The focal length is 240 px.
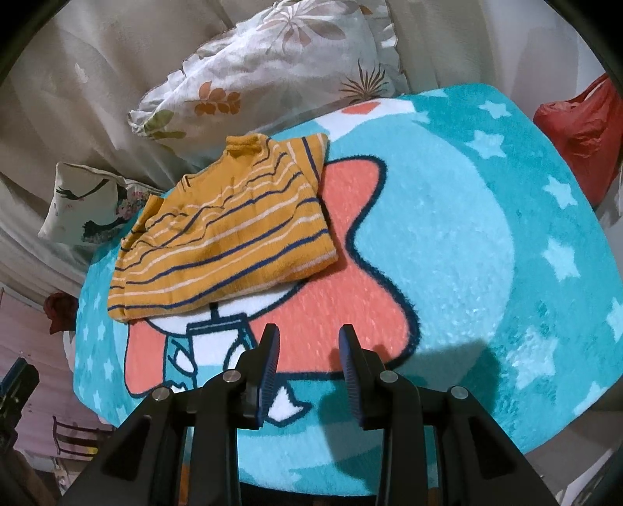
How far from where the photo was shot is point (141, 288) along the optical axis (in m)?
0.280

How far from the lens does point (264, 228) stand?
237mm

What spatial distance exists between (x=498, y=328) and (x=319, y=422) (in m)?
0.164

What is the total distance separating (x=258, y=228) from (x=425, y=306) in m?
0.173

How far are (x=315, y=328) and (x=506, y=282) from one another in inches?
6.83

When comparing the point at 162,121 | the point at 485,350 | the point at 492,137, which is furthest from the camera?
the point at 162,121

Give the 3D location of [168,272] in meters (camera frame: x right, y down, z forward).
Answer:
(-0.167, 0.007, 0.255)

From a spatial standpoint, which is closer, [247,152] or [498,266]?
[498,266]

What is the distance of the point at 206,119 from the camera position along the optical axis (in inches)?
12.42

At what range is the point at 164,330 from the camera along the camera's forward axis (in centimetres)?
28.3

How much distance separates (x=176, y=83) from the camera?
10.38 inches

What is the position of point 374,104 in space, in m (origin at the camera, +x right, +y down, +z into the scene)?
(0.103, -0.250, 0.297)

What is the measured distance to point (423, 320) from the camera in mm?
170

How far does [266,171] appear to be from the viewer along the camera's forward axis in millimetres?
274

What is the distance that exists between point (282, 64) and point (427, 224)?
0.951 ft

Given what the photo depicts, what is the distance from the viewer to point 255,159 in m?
0.308

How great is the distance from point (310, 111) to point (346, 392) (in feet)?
1.268

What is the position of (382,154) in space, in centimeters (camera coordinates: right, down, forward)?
(8.8, -13.2, 25.1)

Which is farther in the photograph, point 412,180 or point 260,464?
point 412,180

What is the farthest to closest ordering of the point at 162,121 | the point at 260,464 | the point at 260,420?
the point at 162,121 > the point at 260,464 > the point at 260,420

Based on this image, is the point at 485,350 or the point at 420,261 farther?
the point at 420,261

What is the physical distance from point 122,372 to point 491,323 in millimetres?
510

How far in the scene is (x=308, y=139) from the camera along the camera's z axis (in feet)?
0.933
